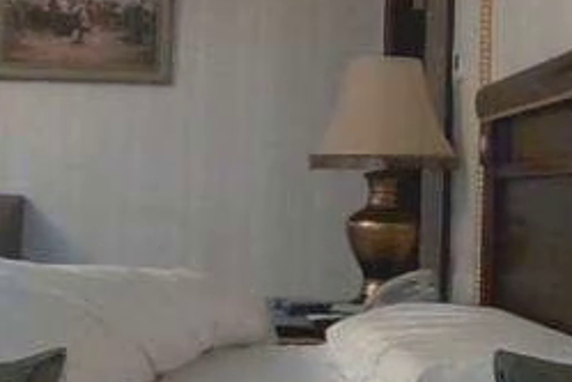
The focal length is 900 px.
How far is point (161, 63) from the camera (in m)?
3.862
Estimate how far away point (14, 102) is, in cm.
384.3
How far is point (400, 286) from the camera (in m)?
2.294
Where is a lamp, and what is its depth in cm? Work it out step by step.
Location: (380, 132)
Edge pixels: (349, 65), (415, 249)
Apparent span = sqrt((415 - 349)^2 + (249 - 65)^2) = 195 px
Physical span: about 56.2 cm
Distance from the camera = focal length * physical span / apparent span = 900 * 56.2 / 195 = 259.4 cm
